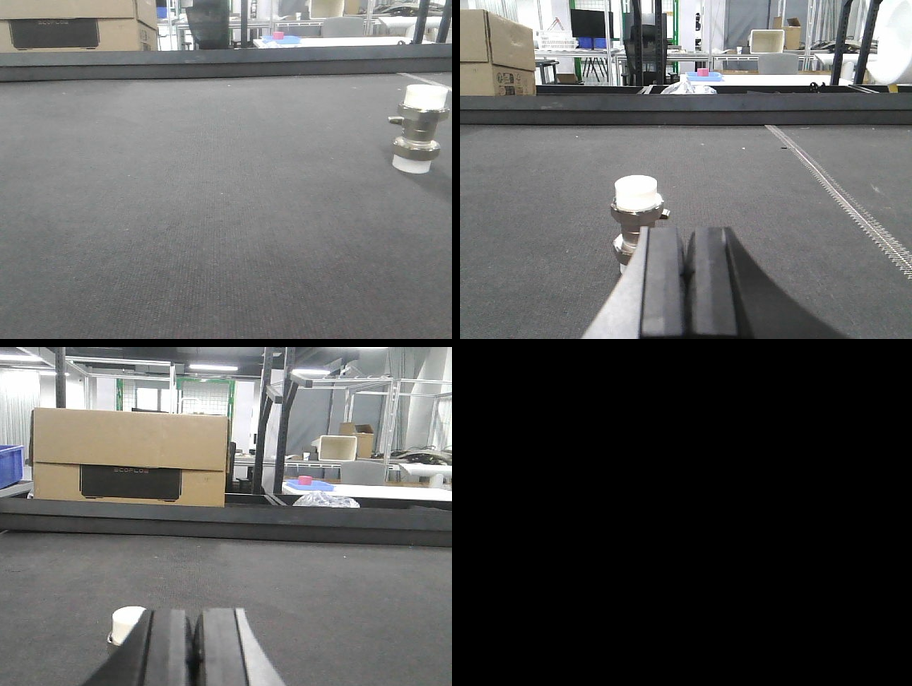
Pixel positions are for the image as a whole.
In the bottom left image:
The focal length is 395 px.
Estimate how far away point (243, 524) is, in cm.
93.7
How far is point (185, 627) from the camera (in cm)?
9.7
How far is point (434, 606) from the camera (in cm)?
60.8
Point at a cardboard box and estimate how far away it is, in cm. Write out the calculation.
Pixel: (128, 455)
Edges: (126, 502), (130, 412)
Apparent span = √((130 − 126)² + (502 − 412)²) = 90 px
Actual span ≈ 21.1 cm
Distance from the camera = focal length × actual span ÷ apparent span = 395 × 21.1 ÷ 90 = 92.6 cm
